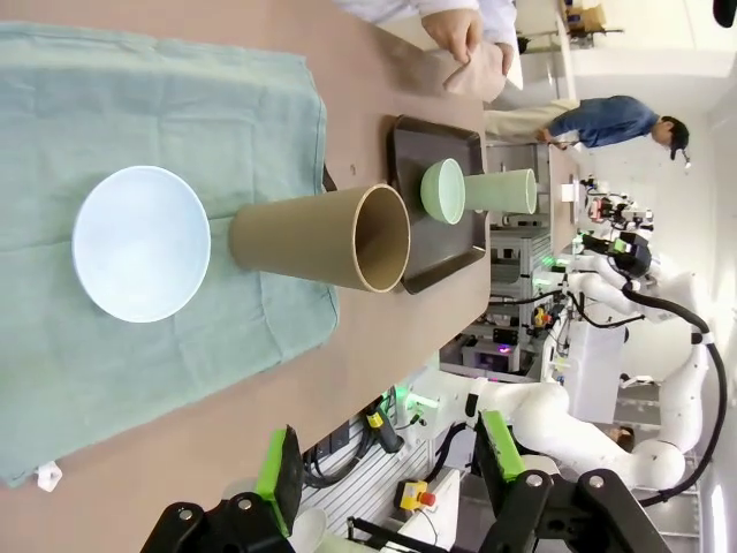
[request] Is the camera closer to the spot at pixel (580, 492) than to the spot at pixel (69, 475)? Return a boolean.
[reply] true
[request] Which one is farther, camera-wise: the spot at pixel (696, 166) or the spot at pixel (242, 505)?
[reply] the spot at pixel (696, 166)
[request] Estimate the real-world distance between the spot at pixel (696, 166) and the spot at pixel (580, 492). (Unit: centimeters)
[reply] approx. 431.8 centimetres
[request] Could you estimate how far the spot at pixel (722, 275) is from the camera (centimeters)?
[reply] approx. 295.7 centimetres
[request] How far off is the spot at pixel (28, 262) from whoever took this picture (centimeters)?
[reply] approx. 23.4 centimetres
[request] How far does the spot at pixel (722, 275) sit from the spot at pixel (28, 262) (centimeters)?
[reply] approx. 460.0 centimetres
[request] Camera-to-spot at pixel (22, 310) range (centimeters)?
[reply] approx. 23.3 centimetres
